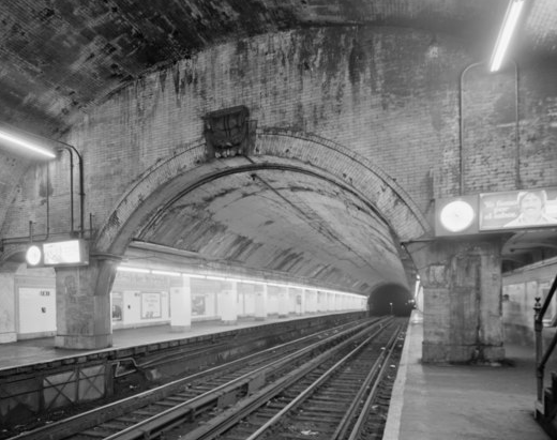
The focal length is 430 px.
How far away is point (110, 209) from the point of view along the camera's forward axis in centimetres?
1129

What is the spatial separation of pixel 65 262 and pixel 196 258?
20.9 feet

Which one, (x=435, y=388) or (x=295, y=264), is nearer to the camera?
(x=435, y=388)

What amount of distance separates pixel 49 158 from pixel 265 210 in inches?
323

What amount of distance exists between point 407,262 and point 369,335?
1044cm

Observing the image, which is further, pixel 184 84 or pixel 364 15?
pixel 184 84

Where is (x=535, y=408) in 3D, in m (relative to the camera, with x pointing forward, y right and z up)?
(5.75, 3.19, -2.37)

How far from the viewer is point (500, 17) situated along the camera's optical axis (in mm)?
7726

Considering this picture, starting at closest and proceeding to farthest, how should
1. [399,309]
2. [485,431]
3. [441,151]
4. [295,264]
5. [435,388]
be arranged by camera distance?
[485,431] → [435,388] → [441,151] → [295,264] → [399,309]

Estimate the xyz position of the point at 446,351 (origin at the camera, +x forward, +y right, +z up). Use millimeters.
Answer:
(9253, 3413, -2727)

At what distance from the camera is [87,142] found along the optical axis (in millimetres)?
11897

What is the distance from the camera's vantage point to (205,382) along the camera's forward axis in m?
11.5

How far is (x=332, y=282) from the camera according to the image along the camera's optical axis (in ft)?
128

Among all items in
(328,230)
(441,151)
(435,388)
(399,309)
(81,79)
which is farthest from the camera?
(399,309)

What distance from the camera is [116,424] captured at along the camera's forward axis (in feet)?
25.6

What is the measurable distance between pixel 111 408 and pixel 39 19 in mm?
8177

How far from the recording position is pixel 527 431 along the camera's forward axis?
5.02 metres

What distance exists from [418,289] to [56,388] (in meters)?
22.1

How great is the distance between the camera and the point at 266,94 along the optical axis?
10219 mm

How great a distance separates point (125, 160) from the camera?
11.3 m

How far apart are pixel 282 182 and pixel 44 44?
7.40 metres

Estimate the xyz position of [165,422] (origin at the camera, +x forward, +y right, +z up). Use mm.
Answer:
(7622, -2088, -3738)

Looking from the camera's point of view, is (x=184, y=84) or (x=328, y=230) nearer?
(x=184, y=84)
